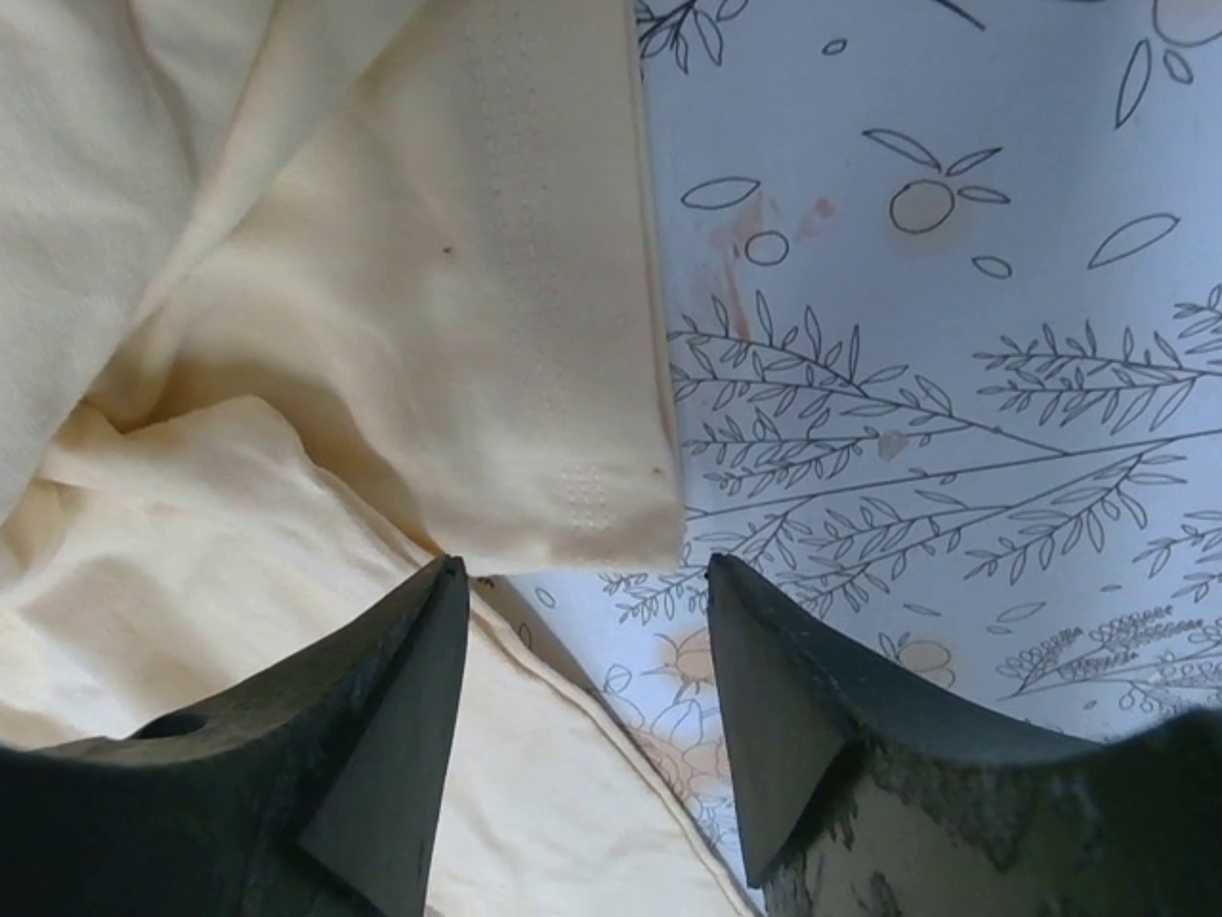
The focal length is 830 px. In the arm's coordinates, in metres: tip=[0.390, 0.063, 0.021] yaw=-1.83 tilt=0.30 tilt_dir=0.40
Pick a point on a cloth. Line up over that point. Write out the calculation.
Cloth: at (220, 329)
Spot straight below the gripper: (600, 517)
Offset right in the picture: about -0.070 m
Offset up in the picture: about 0.035 m
Picture right, in the arm's axes = (cos(yaw), sin(yaw)) = (cos(-1.83), sin(-1.83)) = (-0.256, -0.967)
Picture up, in the arm's axes = (-sin(yaw), cos(yaw)) = (0.967, -0.256)
Move = offset right * picture right + offset up * picture up = -0.070 * (-0.256, -0.967) + 0.035 * (0.967, -0.256) = (0.052, 0.059) m
New position = tip + move = (0.390, 0.063) + (0.052, 0.059) = (0.442, 0.122) m
Distance to move = sqrt(0.052^2 + 0.059^2) = 0.079 m
Already lined up (within 0.02 m)? 0.079 >= 0.02, so no
